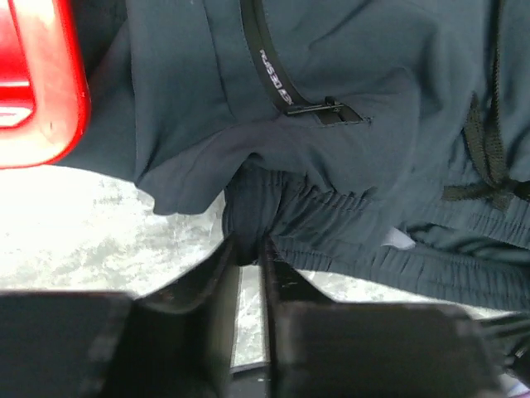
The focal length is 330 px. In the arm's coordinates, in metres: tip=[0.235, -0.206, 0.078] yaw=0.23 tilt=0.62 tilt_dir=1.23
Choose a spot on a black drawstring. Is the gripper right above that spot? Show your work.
Black drawstring: pixel (498, 188)
Where the gripper would land: (239, 223)
Error right in the picture ≈ 0.190 m
Error up in the picture ≈ -0.002 m
Picture right, in the arm's axes = (cos(yaw), sin(yaw)) = (cos(0.23), sin(0.23)) = (0.974, 0.228)
Picture up, in the arm's axes = (-sin(yaw), cos(yaw)) = (-0.228, 0.974)
Move = error right × picture right + error up × picture up = 0.190 × (0.974, 0.228) + (-0.002) × (-0.228, 0.974) = (0.186, 0.041) m
Goal = tip + move = (0.235, -0.206) + (0.186, 0.041) = (0.421, -0.165) m
Distance to move = √(0.186² + 0.041²) = 0.190 m
Lined up (within 0.02 m)? 0.190 ≥ 0.02, so no
